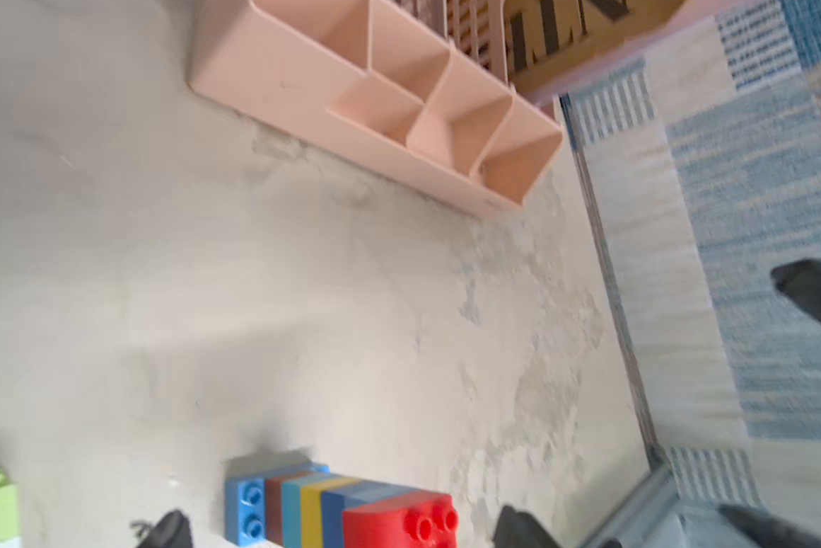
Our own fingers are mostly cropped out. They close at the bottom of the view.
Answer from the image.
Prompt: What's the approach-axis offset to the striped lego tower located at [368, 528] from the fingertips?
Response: The striped lego tower located at [368, 528]: 0.062 metres.

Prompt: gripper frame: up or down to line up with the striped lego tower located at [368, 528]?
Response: Go down.

